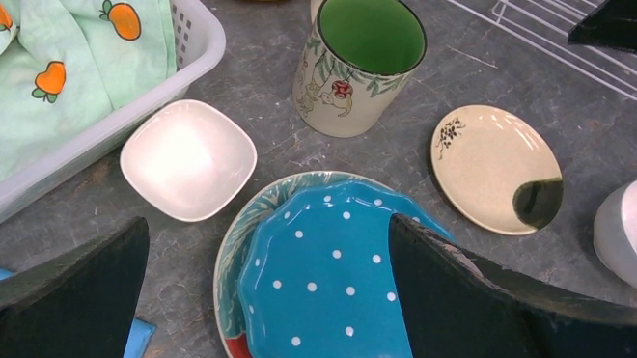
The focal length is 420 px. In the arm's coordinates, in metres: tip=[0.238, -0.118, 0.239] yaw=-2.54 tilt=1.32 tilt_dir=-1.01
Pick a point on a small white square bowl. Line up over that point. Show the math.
Small white square bowl: pixel (189, 151)
Going straight down, the gripper lands at: (230, 305)
Offset right in the image ≈ -0.041 m
Offset up in the image ≈ 0.136 m
Image right, in the arm's axes = (cos(yaw), sin(yaw)) = (cos(-2.54), sin(-2.54)) = (-0.824, -0.566)
Image up, in the arm's axes = (-sin(yaw), cos(yaw)) = (0.566, -0.824)
Move = offset right × image right + offset up × image up = -0.041 × (-0.824, -0.566) + 0.136 × (0.566, -0.824) = (0.111, -0.089) m
New position = tip + move = (0.238, -0.118) + (0.111, -0.089) = (0.349, -0.207) m
Distance to move = √(0.111² + (-0.089)²) = 0.142 m
Lined up already (within 0.02 m)? 0.142 ≥ 0.02, so no
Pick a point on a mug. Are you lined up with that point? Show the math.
Mug: pixel (363, 51)
Going straight down, the gripper lands at: (230, 305)
Offset right in the image ≈ 0.128 m
Offset up in the image ≈ 0.250 m
Image right, in the arm's axes = (cos(yaw), sin(yaw)) = (cos(-2.54), sin(-2.54)) = (-0.824, -0.566)
Image up, in the arm's axes = (-sin(yaw), cos(yaw)) = (0.566, -0.824)
Move = offset right × image right + offset up × image up = 0.128 × (-0.824, -0.566) + 0.250 × (0.566, -0.824) = (0.036, -0.278) m
New position = tip + move = (0.238, -0.118) + (0.036, -0.278) = (0.274, -0.396) m
Distance to move = √(0.036² + (-0.278)²) = 0.280 m
Lined up (within 0.02 m)? 0.280 ≥ 0.02, so no
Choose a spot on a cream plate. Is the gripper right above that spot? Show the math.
Cream plate: pixel (496, 172)
Going straight down, the gripper lands at: (230, 305)
Offset right in the image ≈ 0.288 m
Offset up in the image ≈ 0.146 m
Image right, in the arm's axes = (cos(yaw), sin(yaw)) = (cos(-2.54), sin(-2.54)) = (-0.824, -0.566)
Image up, in the arm's axes = (-sin(yaw), cos(yaw)) = (0.566, -0.824)
Move = offset right × image right + offset up × image up = 0.288 × (-0.824, -0.566) + 0.146 × (0.566, -0.824) = (-0.155, -0.283) m
New position = tip + move = (0.238, -0.118) + (-0.155, -0.283) = (0.083, -0.401) m
Distance to move = √((-0.155)² + (-0.283)²) = 0.323 m
Lined up (within 0.02 m)? 0.323 ≥ 0.02, so no
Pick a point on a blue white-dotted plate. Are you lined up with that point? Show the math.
Blue white-dotted plate: pixel (329, 344)
Going straight down, the gripper lands at: (230, 305)
Offset right in the image ≈ 0.080 m
Offset up in the image ≈ -0.030 m
Image right, in the arm's axes = (cos(yaw), sin(yaw)) = (cos(-2.54), sin(-2.54)) = (-0.824, -0.566)
Image up, in the arm's axes = (-sin(yaw), cos(yaw)) = (0.566, -0.824)
Move = offset right × image right + offset up × image up = 0.080 × (-0.824, -0.566) + (-0.030) × (0.566, -0.824) = (-0.083, -0.021) m
New position = tip + move = (0.238, -0.118) + (-0.083, -0.021) = (0.155, -0.139) m
Distance to move = √((-0.083)² + (-0.021)²) = 0.086 m
Lined up (within 0.02 m)? 0.086 ≥ 0.02, so no
